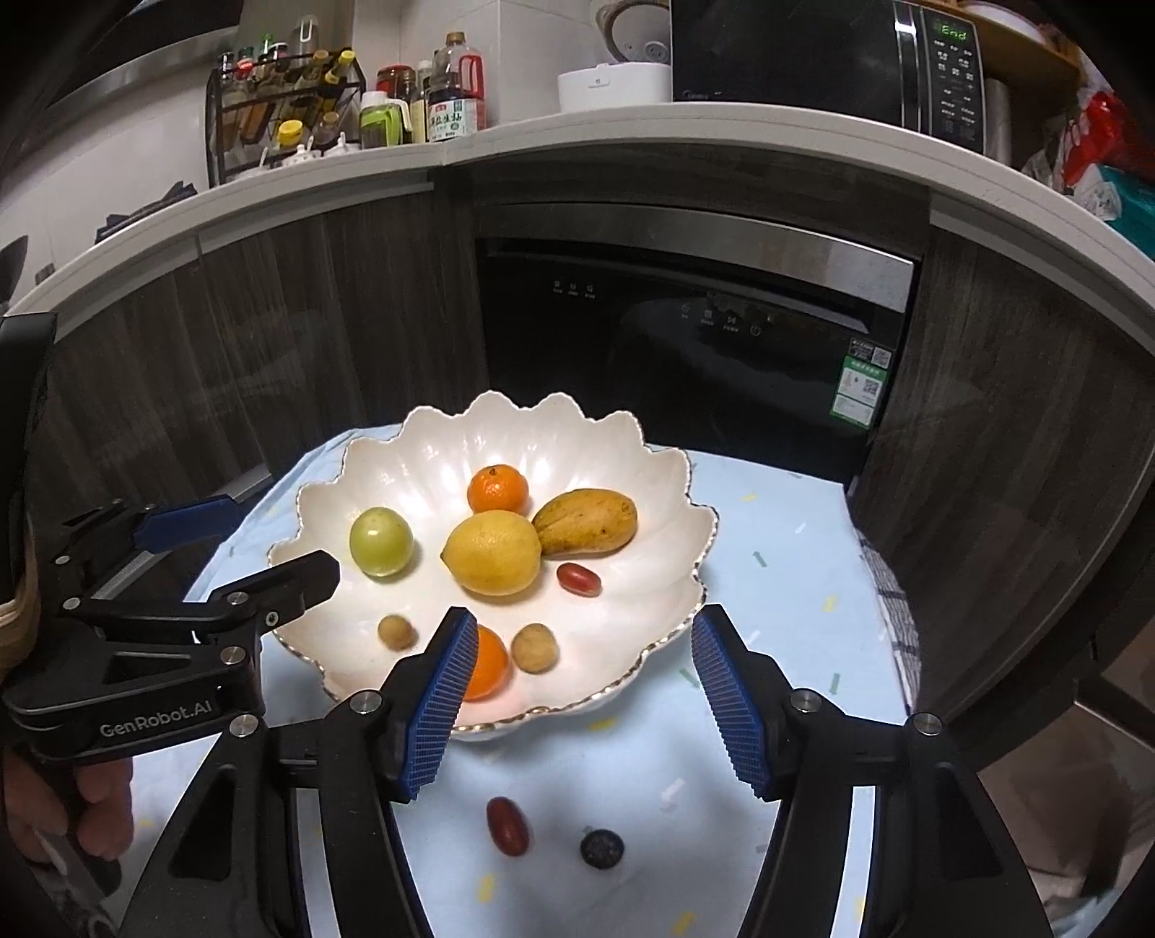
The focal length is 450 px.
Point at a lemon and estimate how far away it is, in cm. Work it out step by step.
Location: (491, 555)
Opposite edges: (490, 511), (490, 595)
Apparent size = 595 - 511 = 84 px
Real size: about 5.2 cm
Depth = focal length * real size / apparent size = 450 * 5.2 / 84 = 27.9 cm
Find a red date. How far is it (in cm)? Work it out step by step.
Location: (575, 578)
Opposite edges: (557, 569), (600, 591)
Apparent size = sqrt((600 - 557)^2 + (591 - 569)^2) = 48 px
Real size: about 3.1 cm
Depth = focal length * real size / apparent size = 450 * 3.1 / 48 = 29.1 cm
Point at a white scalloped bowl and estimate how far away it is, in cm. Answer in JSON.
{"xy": [419, 473], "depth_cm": 35.2}
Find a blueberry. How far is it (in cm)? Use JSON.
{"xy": [603, 848], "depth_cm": 16.2}
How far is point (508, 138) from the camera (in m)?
0.415
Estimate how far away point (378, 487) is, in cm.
33.1
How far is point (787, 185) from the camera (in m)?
0.300
